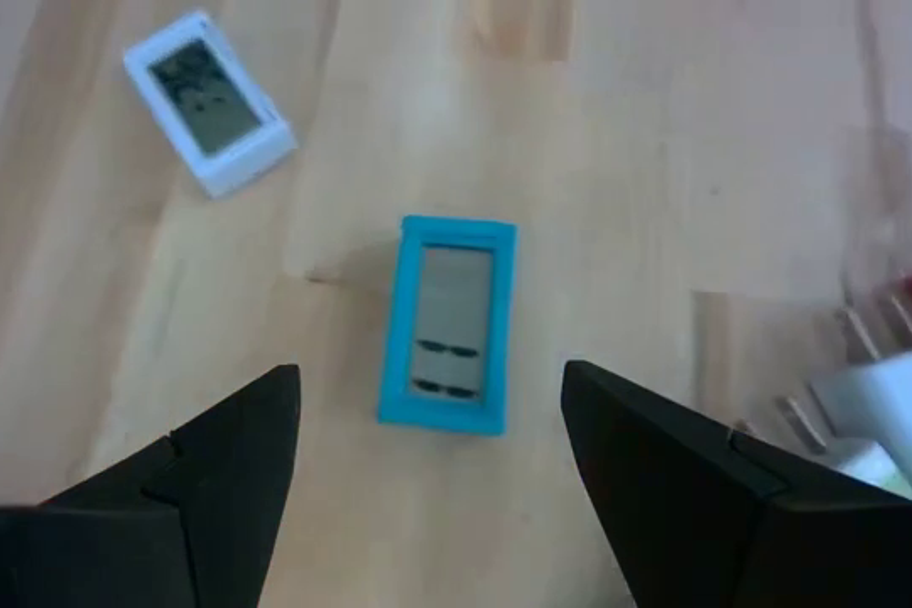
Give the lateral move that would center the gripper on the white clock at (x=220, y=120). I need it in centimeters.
Looks like 6.9cm left.

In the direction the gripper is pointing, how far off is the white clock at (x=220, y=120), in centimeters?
About 10.0cm along the axis.

